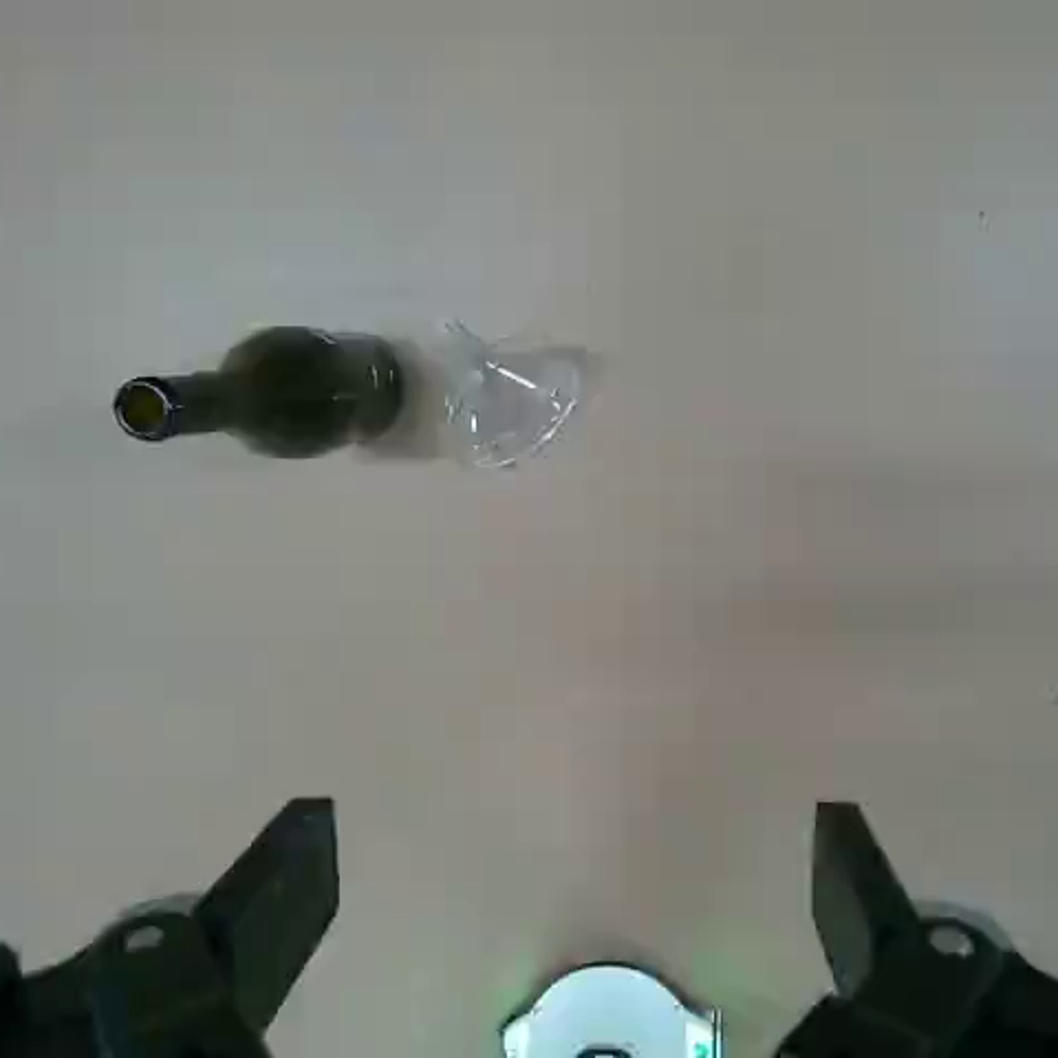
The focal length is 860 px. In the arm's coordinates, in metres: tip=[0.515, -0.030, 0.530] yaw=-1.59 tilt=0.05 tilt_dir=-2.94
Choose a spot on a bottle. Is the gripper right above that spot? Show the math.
Bottle: at (296, 391)
Where the gripper would land: (619, 487)
Gap right in the image ≈ -0.191 m
Gap up in the image ≈ 0.077 m
Image right, in the arm's axes = (cos(yaw), sin(yaw)) = (cos(-1.59), sin(-1.59)) = (-0.019, -1.000)
Image up, in the arm's axes = (-sin(yaw), cos(yaw)) = (1.000, -0.019)
Move = gap right × image right + gap up × image up = -0.191 × (-0.019, -1.000) + 0.077 × (1.000, -0.019) = (0.081, 0.190) m
Goal = tip + move = (0.515, -0.030) + (0.081, 0.190) = (0.596, 0.160) m
Length of the move = √(0.081² + 0.190²) = 0.207 m
Lined up (within 0.02 m)? 0.207 ≥ 0.02, so no
